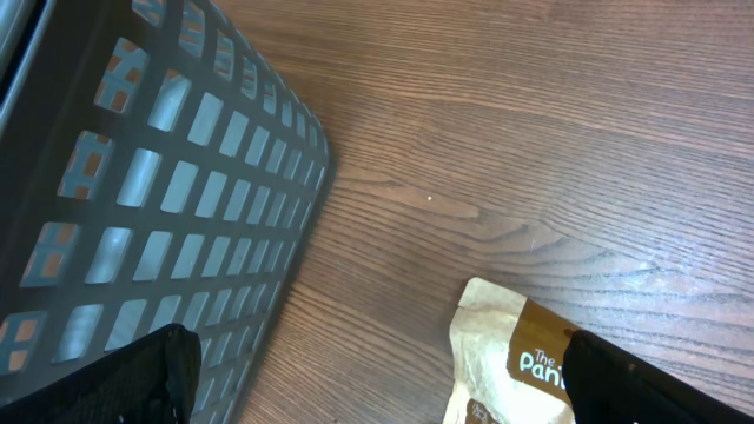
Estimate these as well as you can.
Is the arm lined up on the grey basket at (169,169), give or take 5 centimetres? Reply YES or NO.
NO.
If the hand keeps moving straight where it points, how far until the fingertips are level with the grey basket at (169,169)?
Something like 9.7 centimetres.
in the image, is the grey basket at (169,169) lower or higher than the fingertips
The grey basket at (169,169) is higher in the image.
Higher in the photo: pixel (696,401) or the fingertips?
The fingertips are higher in the photo.
